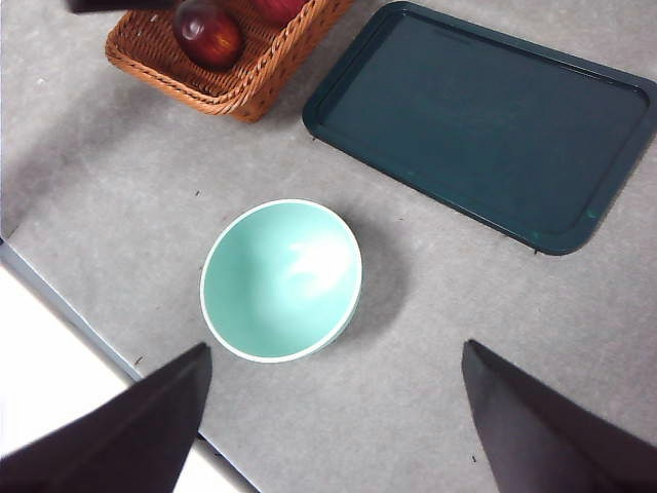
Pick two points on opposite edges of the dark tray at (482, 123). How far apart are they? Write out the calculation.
Physical span: about 27.0 cm
Opposite edges: (351, 44), (625, 181)
Apparent span = sqrt((625 - 351)^2 + (181 - 44)^2) = 306 px
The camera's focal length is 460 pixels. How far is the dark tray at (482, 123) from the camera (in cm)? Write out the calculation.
Distance = focal length * physical span / apparent span = 460 * 27.0 / 306 = 40.6 cm
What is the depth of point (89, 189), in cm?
47.6
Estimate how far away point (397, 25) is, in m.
0.450
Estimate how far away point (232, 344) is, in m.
0.307
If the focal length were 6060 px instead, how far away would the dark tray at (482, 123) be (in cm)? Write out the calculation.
Distance = focal length * physical span / apparent span = 6060 * 27.0 / 306 = 534.7 cm
